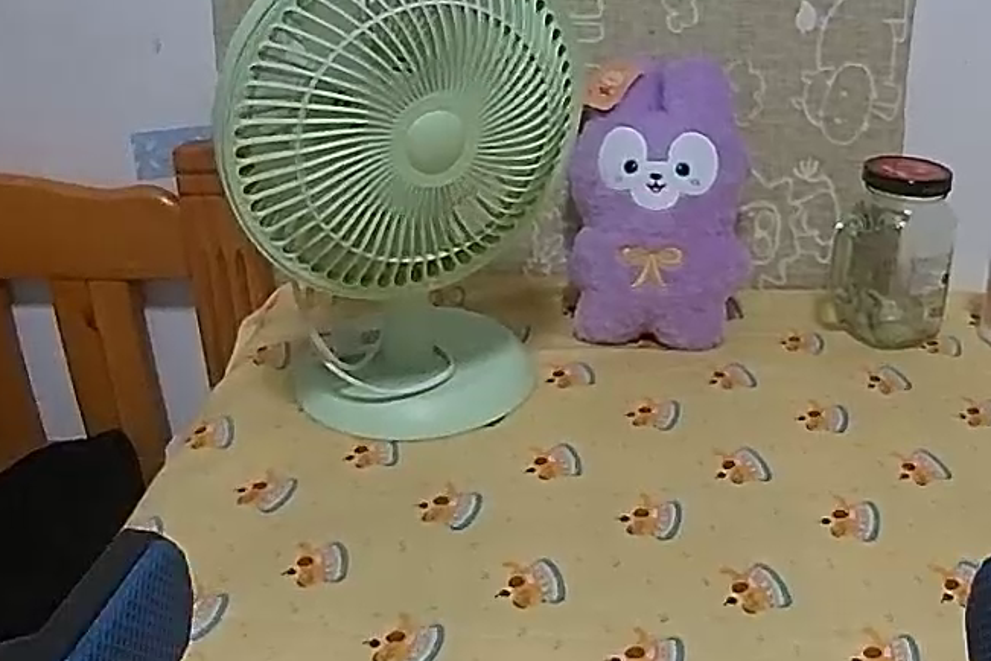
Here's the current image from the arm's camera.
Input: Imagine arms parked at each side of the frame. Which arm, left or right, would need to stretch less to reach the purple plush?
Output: right
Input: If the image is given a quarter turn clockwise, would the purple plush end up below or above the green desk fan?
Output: below
